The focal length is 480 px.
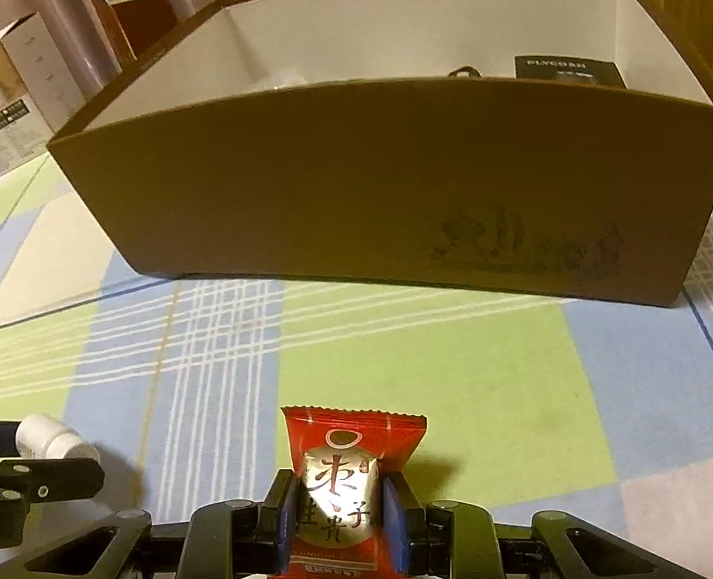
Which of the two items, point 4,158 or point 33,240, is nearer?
point 33,240

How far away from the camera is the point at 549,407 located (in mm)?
200

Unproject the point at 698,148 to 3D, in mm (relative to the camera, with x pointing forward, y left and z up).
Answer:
(149, -129, 59)

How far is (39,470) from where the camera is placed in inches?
6.03

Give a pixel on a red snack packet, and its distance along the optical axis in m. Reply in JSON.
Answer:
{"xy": [344, 502], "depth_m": 0.127}

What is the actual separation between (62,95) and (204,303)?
51.7 centimetres

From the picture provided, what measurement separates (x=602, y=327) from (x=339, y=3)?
32.9cm

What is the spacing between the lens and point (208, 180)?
235 millimetres

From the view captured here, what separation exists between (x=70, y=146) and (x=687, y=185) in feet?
0.980

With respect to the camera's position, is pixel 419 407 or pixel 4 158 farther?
pixel 4 158

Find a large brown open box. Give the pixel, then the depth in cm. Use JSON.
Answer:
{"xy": [407, 194], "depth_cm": 21.5}

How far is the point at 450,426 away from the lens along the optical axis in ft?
0.670

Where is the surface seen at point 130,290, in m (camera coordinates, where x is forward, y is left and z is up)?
(0.318, 0.157, 0.003)

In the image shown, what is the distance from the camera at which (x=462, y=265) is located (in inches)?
9.47

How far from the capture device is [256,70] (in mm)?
438

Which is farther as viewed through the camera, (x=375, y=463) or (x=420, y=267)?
(x=420, y=267)

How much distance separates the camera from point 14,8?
105.1 centimetres

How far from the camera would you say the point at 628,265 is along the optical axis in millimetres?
206

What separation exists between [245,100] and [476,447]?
175 millimetres
